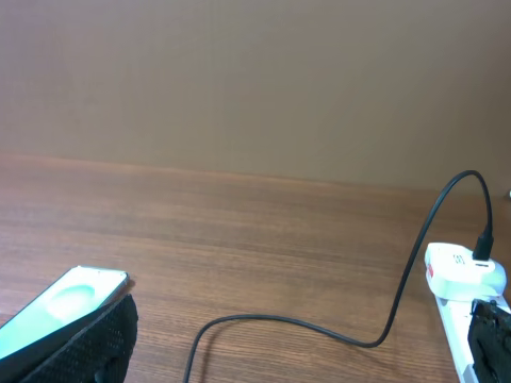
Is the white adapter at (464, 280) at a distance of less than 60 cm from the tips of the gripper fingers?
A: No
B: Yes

B: Yes

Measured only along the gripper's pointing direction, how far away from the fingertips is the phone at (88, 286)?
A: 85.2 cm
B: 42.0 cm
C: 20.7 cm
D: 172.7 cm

C: 20.7 cm

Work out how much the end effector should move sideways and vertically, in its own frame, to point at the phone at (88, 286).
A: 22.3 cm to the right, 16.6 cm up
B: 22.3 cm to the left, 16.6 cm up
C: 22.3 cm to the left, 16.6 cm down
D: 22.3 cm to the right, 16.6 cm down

C: 22.3 cm to the left, 16.6 cm down

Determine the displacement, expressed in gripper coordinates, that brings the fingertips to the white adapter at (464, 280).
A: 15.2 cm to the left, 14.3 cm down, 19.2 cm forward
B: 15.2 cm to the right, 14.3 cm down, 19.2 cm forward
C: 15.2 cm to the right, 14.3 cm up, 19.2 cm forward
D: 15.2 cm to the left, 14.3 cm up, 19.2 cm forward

B: 15.2 cm to the right, 14.3 cm down, 19.2 cm forward

